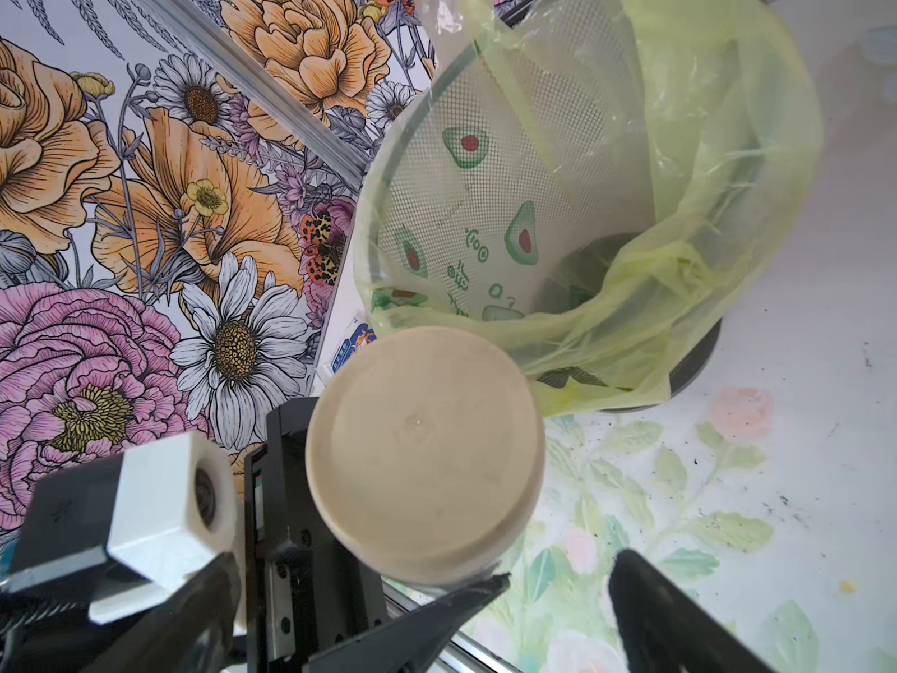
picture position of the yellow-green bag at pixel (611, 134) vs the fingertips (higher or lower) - Higher.
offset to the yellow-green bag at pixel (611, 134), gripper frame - Right 0.146 m; up 0.099 m; forward 0.279 m.
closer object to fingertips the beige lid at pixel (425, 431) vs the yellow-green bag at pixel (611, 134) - The beige lid.
